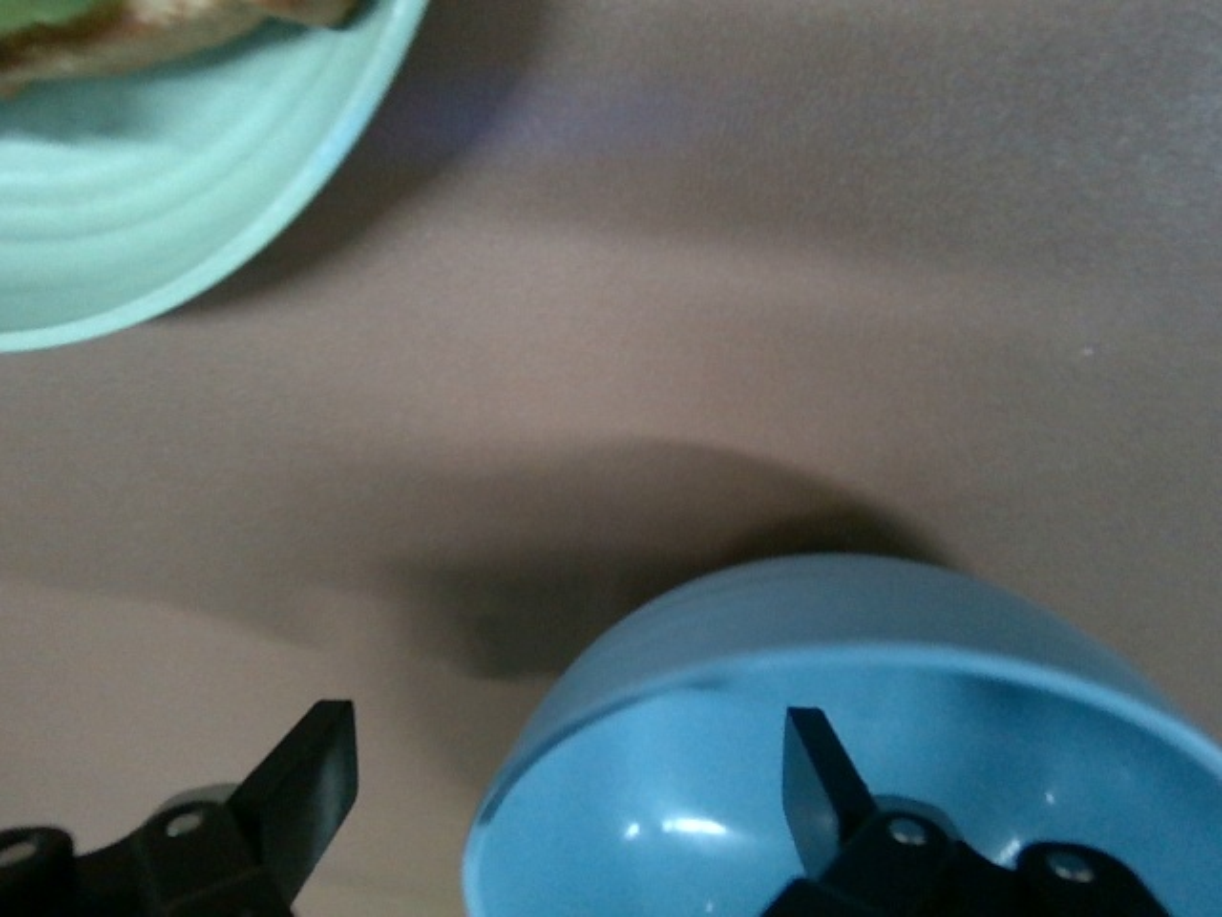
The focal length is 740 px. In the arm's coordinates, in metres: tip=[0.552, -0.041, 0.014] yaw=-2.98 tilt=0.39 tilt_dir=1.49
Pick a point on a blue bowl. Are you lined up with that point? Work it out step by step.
Blue bowl: pixel (955, 736)
Spot straight below the gripper: (570, 746)
Gap right in the image ≈ 0.087 m
Gap up in the image ≈ -0.003 m
Image right, in the arm's axes = (cos(yaw), sin(yaw)) = (cos(-2.98), sin(-2.98)) = (-0.987, -0.161)
Image up, in the arm's axes = (-sin(yaw), cos(yaw)) = (0.161, -0.987)
Move = gap right * image right + gap up * image up = 0.087 * (-0.987, -0.161) + (-0.003) * (0.161, -0.987) = (-0.086, -0.011) m
Goal = tip + move = (0.552, -0.041) + (-0.086, -0.011) = (0.466, -0.052) m
Distance to move = sqrt((-0.086)^2 + (-0.011)^2) = 0.087 m
Lined up (within 0.02 m)? 0.087 >= 0.02, so no
